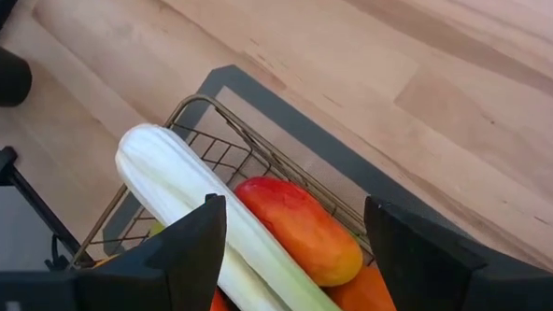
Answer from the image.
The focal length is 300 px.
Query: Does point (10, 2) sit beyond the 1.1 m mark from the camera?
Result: Nope.
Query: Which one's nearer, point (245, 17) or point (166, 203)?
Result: point (166, 203)
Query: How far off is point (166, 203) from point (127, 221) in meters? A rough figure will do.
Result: 0.24
